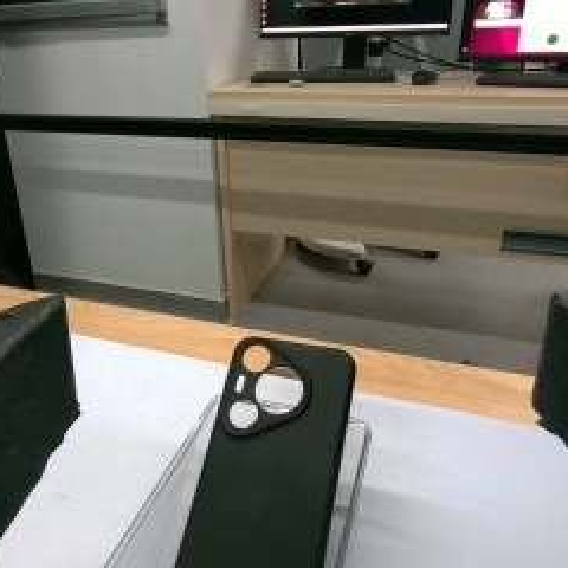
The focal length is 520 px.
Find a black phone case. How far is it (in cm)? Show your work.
Position in the image: (261, 510)
Endpoints: (209, 449), (337, 471)
Apparent size = sqrt((337 - 209)**2 + (471 - 449)**2) = 130 px
True size ~ 7.4 cm
Distance = focal length * true size / apparent size = 520 * 7.4 / 130 = 29.6 cm
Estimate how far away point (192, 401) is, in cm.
43.1
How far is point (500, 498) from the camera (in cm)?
33.4
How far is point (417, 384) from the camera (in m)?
0.467
